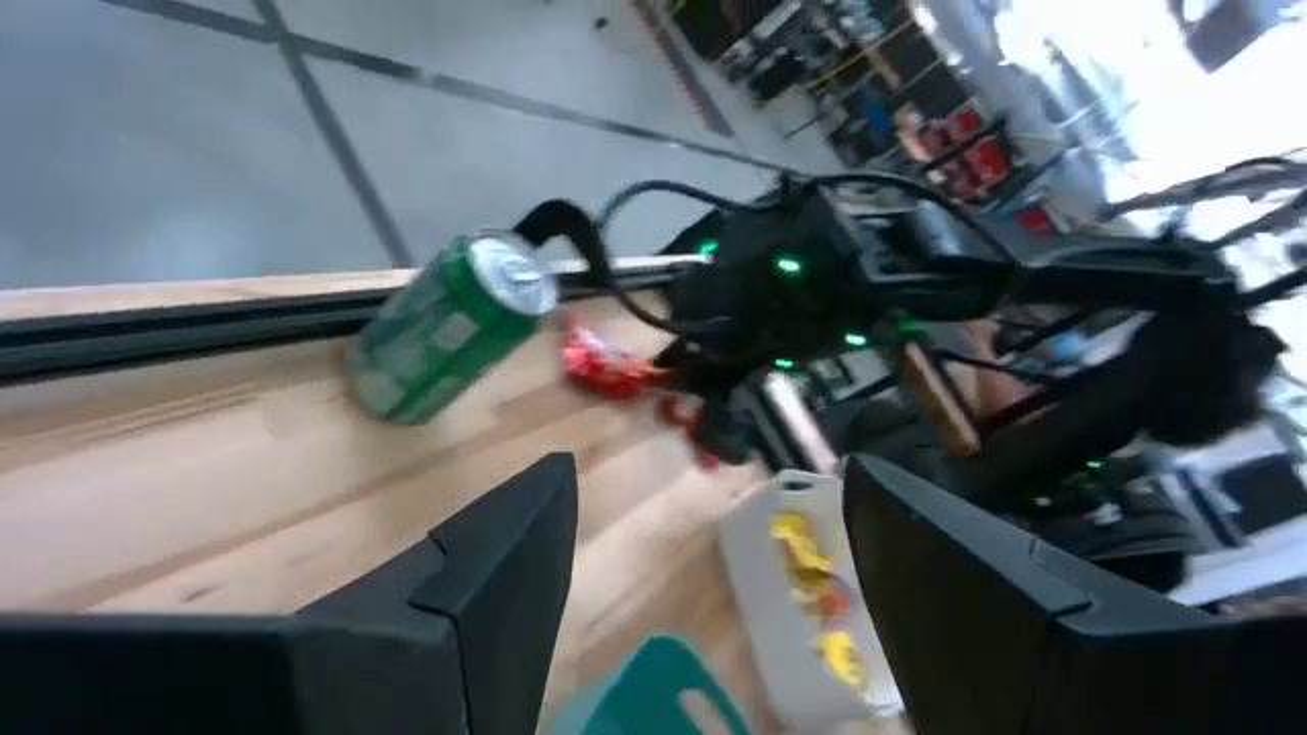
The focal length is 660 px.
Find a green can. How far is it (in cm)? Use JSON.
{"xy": [452, 325], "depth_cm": 33.0}
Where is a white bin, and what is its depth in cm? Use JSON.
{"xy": [813, 701], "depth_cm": 48.8}
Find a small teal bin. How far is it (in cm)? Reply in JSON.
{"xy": [627, 705], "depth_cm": 37.9}
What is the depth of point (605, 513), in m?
0.488
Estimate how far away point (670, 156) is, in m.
3.762
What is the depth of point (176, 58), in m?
1.526
